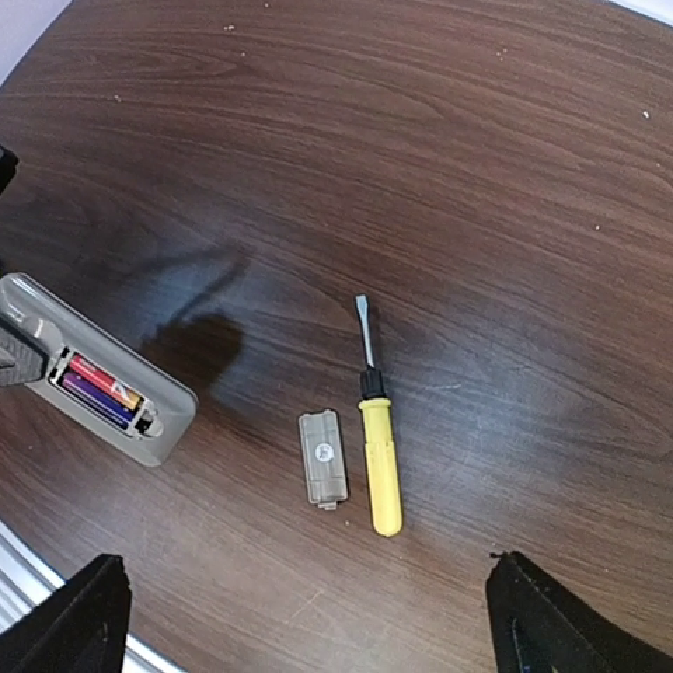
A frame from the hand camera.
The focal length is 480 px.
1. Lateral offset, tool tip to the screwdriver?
1.7 inches right
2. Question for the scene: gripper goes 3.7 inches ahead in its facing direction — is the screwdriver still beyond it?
Yes
